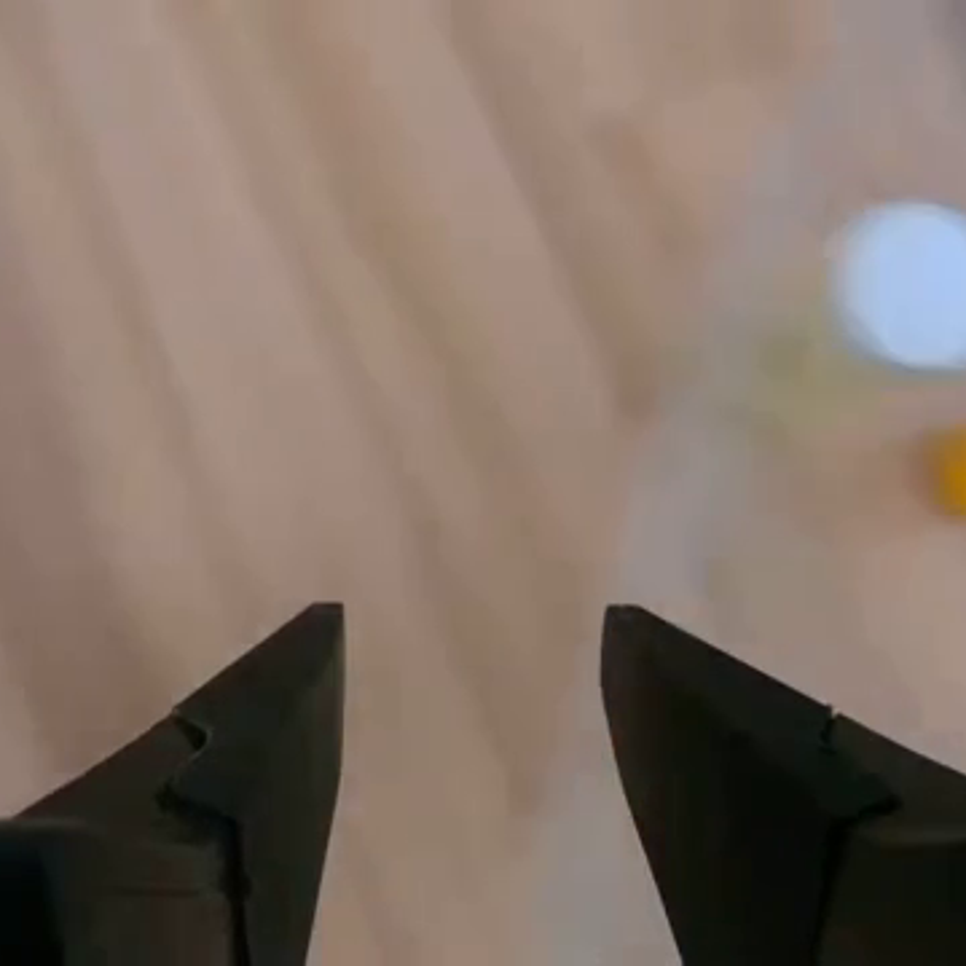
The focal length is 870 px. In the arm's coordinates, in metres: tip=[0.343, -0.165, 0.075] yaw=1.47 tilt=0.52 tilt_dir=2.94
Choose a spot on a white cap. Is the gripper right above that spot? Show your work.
White cap: at (924, 272)
Where the gripper would land: (428, 630)
Error right in the image: about 0.071 m
Error up in the image: about 0.056 m
Image right, in the arm's axes = (cos(yaw), sin(yaw)) = (cos(1.47), sin(1.47)) = (0.101, 0.995)
Image up, in the arm's axes = (-sin(yaw), cos(yaw)) = (-0.995, 0.101)
Move = error right * image right + error up * image up = 0.071 * (0.101, 0.995) + 0.056 * (-0.995, 0.101) = (-0.049, 0.076) m
Target = tip + move = (0.343, -0.165) + (-0.049, 0.076) = (0.294, -0.089) m
Distance to move = sqrt((-0.049)^2 + 0.076^2) = 0.090 m
Lined up (within 0.02 m)? 0.090 >= 0.02, so no
